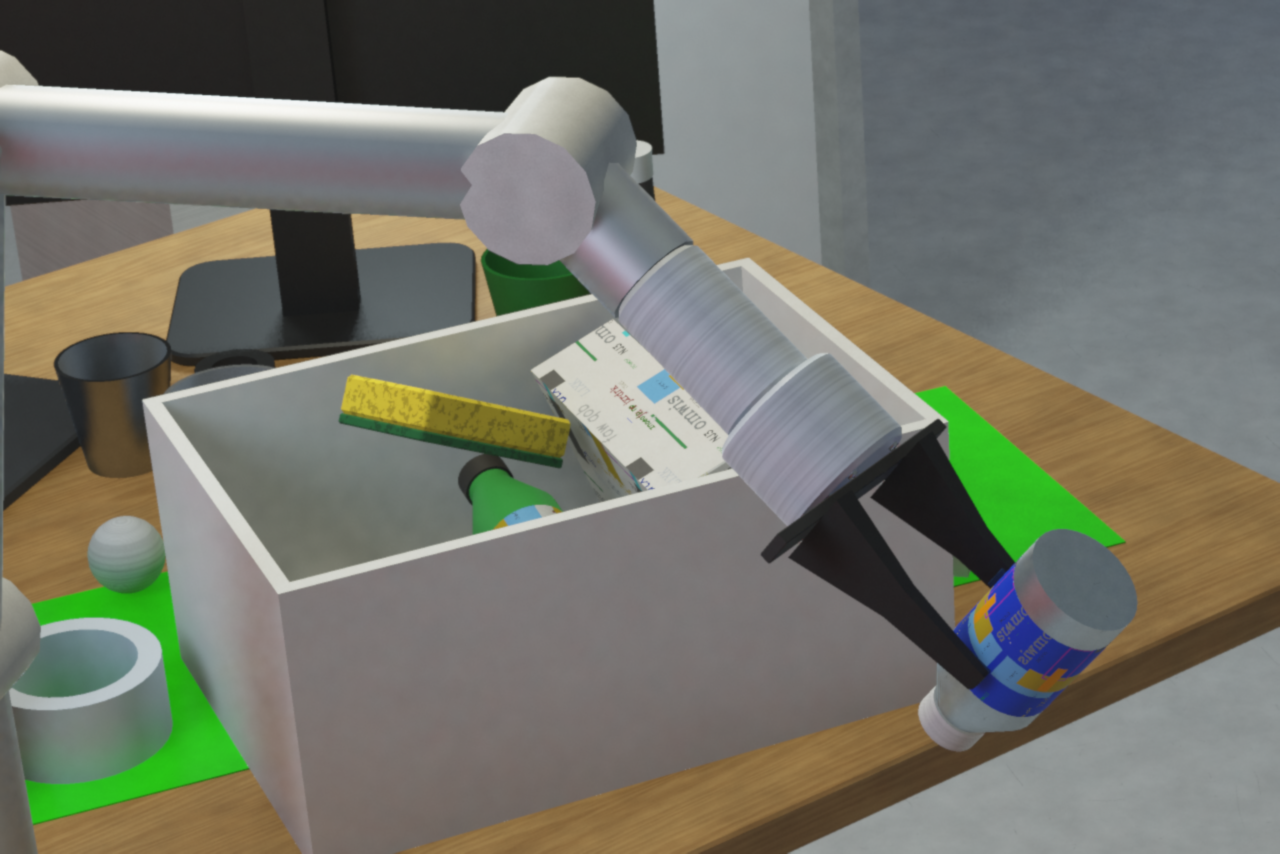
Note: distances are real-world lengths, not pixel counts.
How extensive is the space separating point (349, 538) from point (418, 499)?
0.155 feet

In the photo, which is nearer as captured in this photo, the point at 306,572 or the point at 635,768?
the point at 635,768

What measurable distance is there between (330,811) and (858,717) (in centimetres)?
30.8

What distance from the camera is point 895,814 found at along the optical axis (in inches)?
135.41

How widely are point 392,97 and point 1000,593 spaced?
102.9 cm

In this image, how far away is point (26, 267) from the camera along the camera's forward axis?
3.97 metres

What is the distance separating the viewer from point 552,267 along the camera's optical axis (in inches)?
91.93

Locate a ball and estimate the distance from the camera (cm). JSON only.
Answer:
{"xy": [126, 554], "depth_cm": 203.0}

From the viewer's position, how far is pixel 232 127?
1474mm

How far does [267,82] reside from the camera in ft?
7.61

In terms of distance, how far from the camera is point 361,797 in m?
1.76

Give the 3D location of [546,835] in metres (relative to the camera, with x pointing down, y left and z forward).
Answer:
(0.218, 0.050, 1.785)

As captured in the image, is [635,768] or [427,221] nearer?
[635,768]

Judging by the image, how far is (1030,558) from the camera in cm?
141.4

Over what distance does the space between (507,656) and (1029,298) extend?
9.448ft

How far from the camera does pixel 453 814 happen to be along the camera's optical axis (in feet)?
5.85

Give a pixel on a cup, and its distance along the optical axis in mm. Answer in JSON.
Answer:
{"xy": [114, 397], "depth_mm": 2168}

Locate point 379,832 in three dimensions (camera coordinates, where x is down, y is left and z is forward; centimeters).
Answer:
(21.4, 13.8, 176.9)

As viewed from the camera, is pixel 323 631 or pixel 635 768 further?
pixel 635 768
